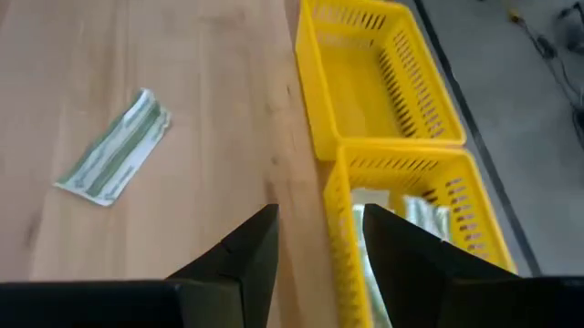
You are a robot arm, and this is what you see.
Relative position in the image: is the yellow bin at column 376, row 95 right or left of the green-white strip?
right
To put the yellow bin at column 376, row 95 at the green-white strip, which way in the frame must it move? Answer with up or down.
down
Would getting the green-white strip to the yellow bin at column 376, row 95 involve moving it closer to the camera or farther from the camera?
farther
